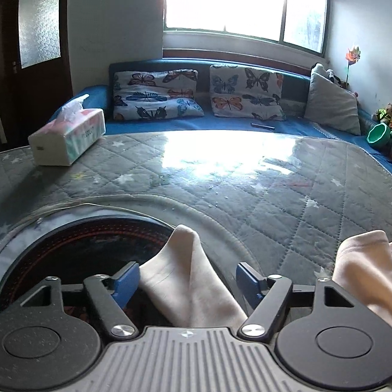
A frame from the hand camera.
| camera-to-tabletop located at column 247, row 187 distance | 0.293 meters |
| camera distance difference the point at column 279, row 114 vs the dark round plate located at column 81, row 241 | 1.394 meters |
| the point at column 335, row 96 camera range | 1.624 meters |
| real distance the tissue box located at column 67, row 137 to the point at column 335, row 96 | 2.160 meters |
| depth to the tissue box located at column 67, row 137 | 0.287 meters |
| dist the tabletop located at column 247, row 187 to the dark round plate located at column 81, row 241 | 0.213 meters |
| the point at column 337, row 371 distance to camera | 0.034 meters |
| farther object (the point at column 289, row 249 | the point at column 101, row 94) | the point at column 101, row 94 |
